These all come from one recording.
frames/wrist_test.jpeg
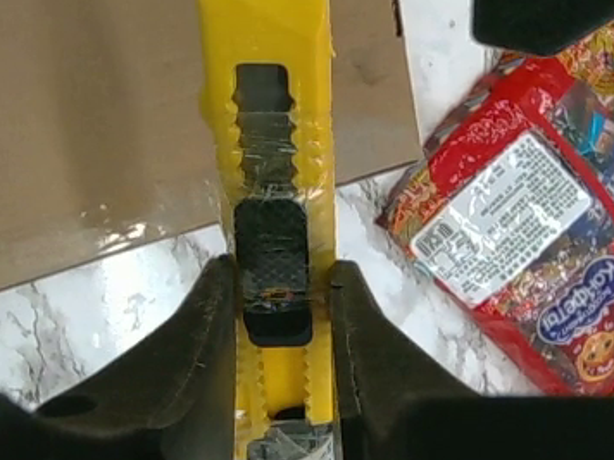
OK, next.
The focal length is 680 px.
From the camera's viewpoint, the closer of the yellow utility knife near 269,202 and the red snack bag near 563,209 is the yellow utility knife.
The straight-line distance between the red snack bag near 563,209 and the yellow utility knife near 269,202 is 32.3 cm.
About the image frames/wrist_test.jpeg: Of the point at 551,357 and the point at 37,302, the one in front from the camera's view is the point at 37,302.
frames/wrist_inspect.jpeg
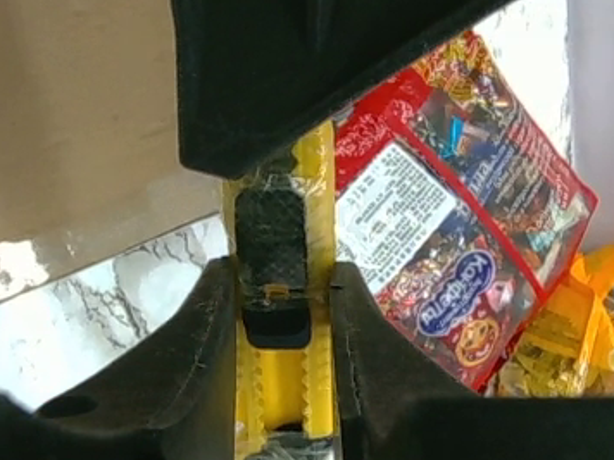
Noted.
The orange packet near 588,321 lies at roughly 50.8 cm from the camera.
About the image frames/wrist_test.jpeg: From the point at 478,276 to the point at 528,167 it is 7.2 cm.
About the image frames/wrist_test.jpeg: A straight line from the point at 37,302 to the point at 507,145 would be 27.6 cm long.
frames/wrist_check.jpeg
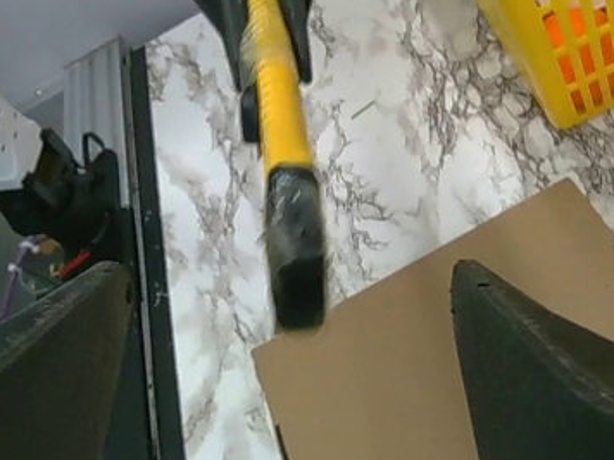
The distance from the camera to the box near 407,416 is 43.9 cm.
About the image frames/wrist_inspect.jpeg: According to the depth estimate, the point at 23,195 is 28.5 cm from the camera.
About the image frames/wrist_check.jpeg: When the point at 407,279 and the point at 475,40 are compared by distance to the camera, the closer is the point at 407,279.
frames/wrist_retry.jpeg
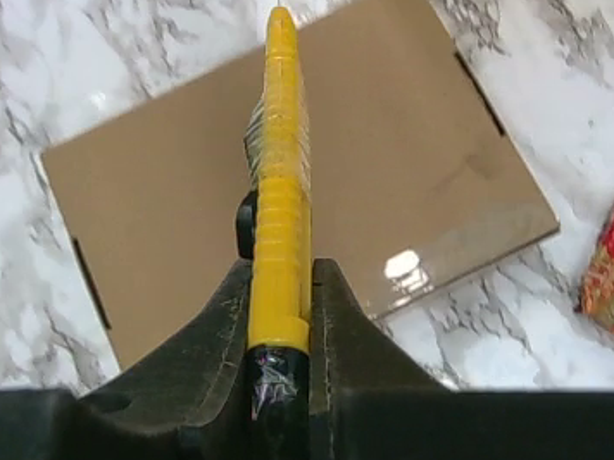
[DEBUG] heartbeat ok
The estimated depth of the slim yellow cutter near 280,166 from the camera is 12.7 cm.
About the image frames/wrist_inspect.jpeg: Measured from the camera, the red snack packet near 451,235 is 44.7 cm away.
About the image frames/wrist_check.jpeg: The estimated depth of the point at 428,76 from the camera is 63.2 cm.
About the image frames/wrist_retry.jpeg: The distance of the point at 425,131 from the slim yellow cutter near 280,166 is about 28.4 cm.
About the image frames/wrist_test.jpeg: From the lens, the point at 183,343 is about 9.8 cm away.
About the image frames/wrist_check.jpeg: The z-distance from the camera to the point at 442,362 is 44.5 cm.
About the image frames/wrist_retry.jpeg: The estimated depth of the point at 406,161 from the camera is 39.5 cm.
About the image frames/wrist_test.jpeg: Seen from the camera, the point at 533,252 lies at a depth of 41.2 cm.
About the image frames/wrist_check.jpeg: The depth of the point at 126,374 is 64.2 cm.
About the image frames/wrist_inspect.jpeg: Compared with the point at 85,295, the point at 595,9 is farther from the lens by 15.5 cm.
